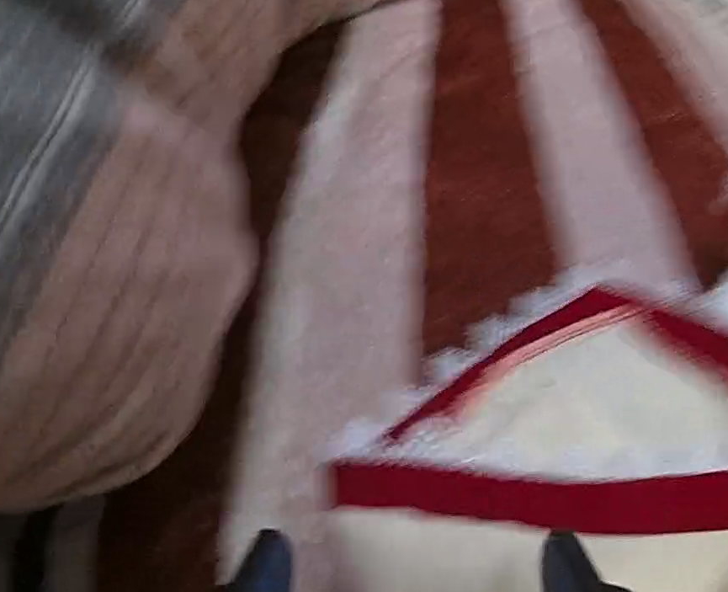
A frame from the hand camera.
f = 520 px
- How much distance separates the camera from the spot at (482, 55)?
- About 356mm.
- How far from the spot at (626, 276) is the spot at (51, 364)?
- Somewhere around 222mm.
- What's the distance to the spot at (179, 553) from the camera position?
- Depth: 184mm.
